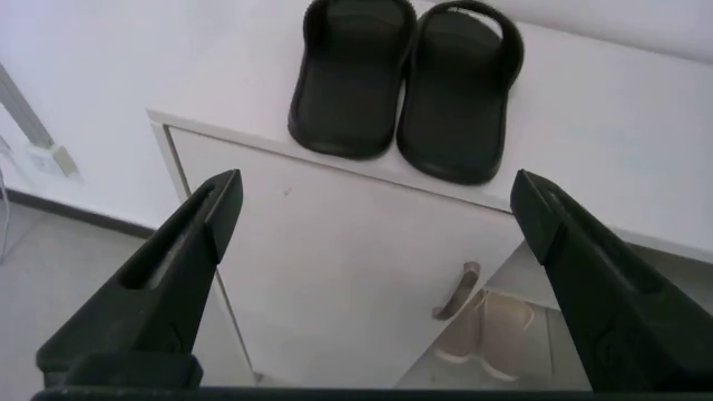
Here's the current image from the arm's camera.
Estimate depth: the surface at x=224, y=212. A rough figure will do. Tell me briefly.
In camera coordinates, the surface at x=224, y=212 has a depth of 11 cm.
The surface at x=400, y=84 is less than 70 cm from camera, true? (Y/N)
Y
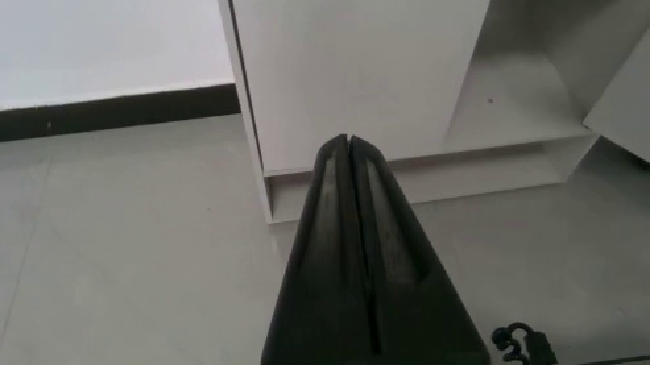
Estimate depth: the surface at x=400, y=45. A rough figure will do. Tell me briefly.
In camera coordinates, the surface at x=400, y=45 has a depth of 41 cm.
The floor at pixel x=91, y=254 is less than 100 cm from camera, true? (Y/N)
Y
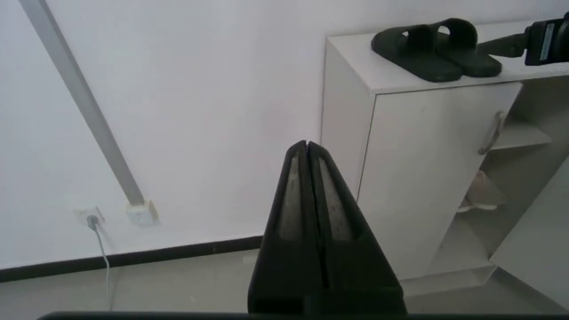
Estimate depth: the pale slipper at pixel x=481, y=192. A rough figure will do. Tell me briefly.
In camera coordinates, the pale slipper at pixel x=481, y=192 has a depth of 73 cm.
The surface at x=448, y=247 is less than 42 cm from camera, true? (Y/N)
N
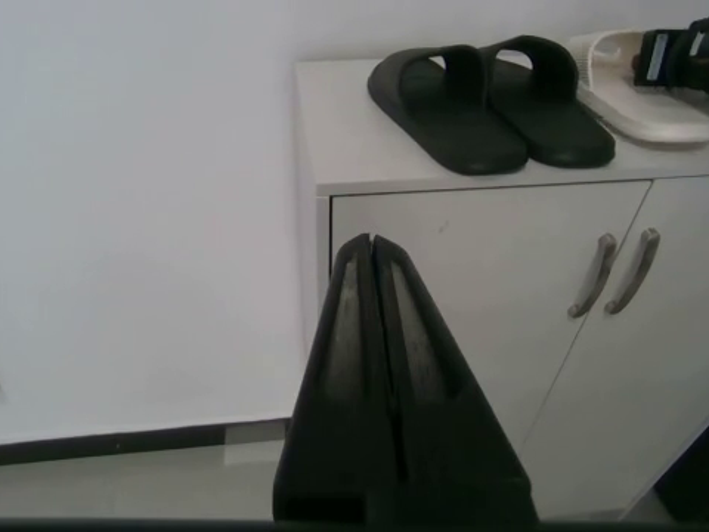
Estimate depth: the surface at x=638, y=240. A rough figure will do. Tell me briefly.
In camera coordinates, the surface at x=638, y=240 has a depth of 38 cm.
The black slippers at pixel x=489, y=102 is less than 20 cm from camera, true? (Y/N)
N
